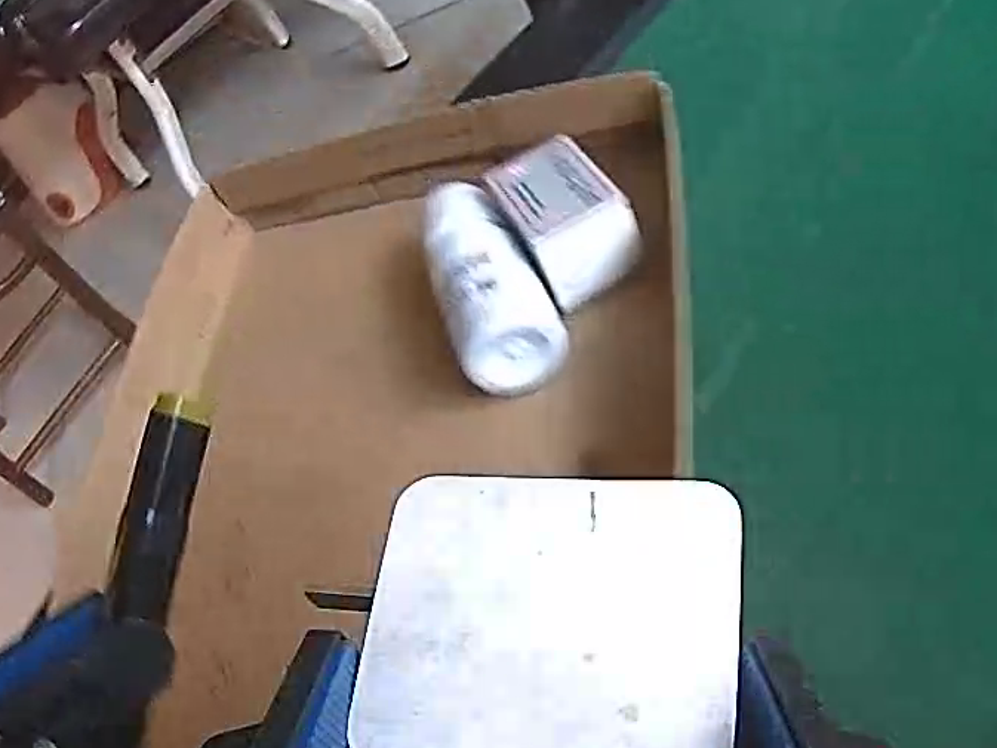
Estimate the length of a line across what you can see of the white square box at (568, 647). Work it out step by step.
True size ≈ 4.8 cm
Edge pixels: (365, 637), (739, 657)
Apparent size = √((739 − 365)² + (657 − 637)²) = 375 px
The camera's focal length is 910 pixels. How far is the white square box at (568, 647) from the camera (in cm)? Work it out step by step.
Distance = focal length × true size / apparent size = 910 × 4.8 / 375 = 11.6 cm
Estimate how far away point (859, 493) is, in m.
0.242
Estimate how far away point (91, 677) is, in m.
0.164
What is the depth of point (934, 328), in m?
0.261
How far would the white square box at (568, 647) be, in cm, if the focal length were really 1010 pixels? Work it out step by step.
Distance = focal length × true size / apparent size = 1010 × 4.8 / 375 = 12.9 cm
